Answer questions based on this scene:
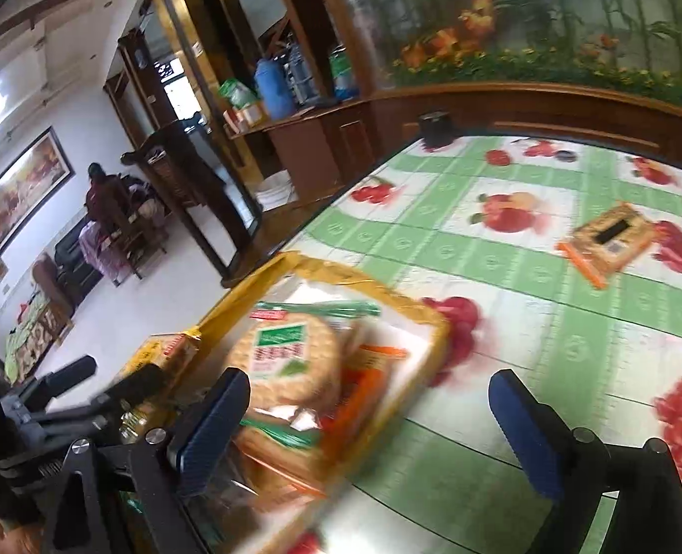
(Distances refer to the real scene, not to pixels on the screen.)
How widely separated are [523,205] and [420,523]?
323 mm

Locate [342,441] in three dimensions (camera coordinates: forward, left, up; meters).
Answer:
(0.152, 0.001, -0.090)

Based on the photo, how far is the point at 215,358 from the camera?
266 mm

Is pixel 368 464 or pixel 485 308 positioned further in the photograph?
pixel 485 308

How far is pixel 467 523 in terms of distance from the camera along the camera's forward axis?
0.121 m

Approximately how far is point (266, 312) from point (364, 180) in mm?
312

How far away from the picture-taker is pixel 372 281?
23.8cm

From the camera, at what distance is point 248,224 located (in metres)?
1.153

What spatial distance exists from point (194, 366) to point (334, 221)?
24.3 cm

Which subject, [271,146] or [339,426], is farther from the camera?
[271,146]

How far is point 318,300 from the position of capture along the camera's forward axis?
0.293 m

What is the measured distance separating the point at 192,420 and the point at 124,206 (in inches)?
126.58

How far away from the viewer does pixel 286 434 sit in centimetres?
14.5

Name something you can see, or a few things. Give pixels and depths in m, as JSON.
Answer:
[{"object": "table", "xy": [585, 350], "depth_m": 0.163}]

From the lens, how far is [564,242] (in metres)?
0.235

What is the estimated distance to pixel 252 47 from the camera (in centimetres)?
160.9

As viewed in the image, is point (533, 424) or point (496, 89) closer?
point (533, 424)

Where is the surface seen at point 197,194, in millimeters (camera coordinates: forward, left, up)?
(886, 461, 261)
